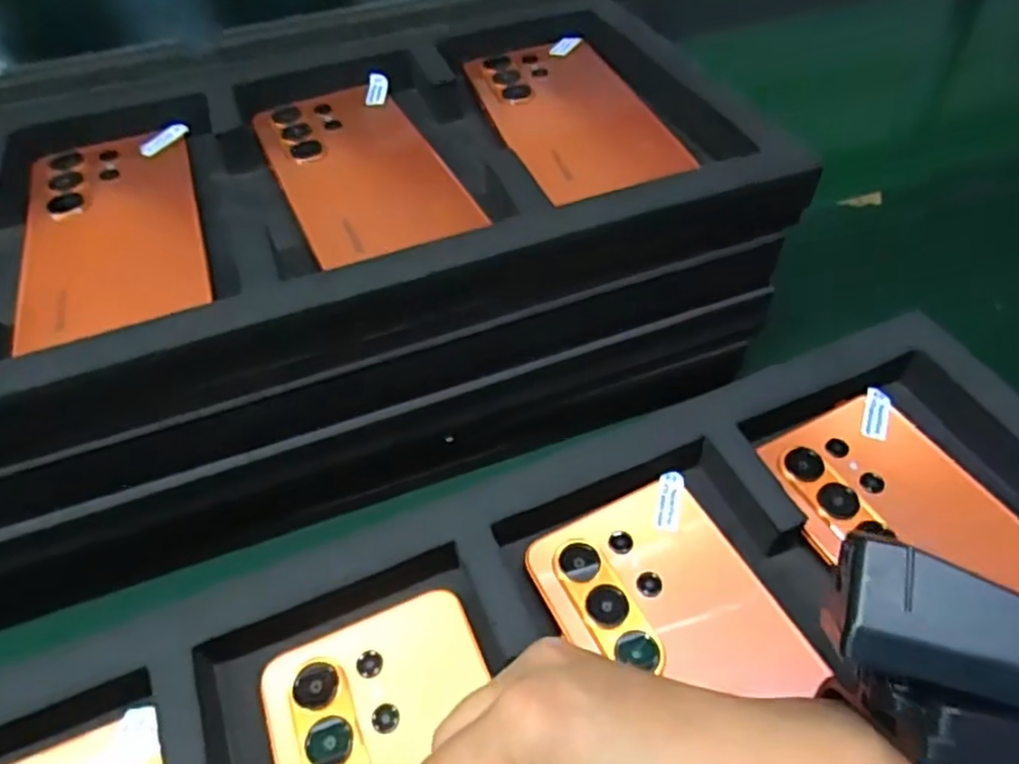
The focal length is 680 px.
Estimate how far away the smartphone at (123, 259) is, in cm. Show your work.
Edges: (183, 138), (13, 357)
Real size across the line of sight ≈ 12.9 cm
Apparent size = √((183 − 13)² + (357 − 138)²) = 277 px
Distance from the camera = focal length × real size ÷ apparent size = 680 × 12.9 ÷ 277 = 31.7 cm
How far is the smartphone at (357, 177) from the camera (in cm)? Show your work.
Edges: (253, 120), (490, 225)
Real size across the line of sight ≈ 13.0 cm
Apparent size = √((490 − 253)² + (225 − 120)²) = 259 px
Distance from the camera = focal length × real size ÷ apparent size = 680 × 13.0 ÷ 259 = 34.1 cm
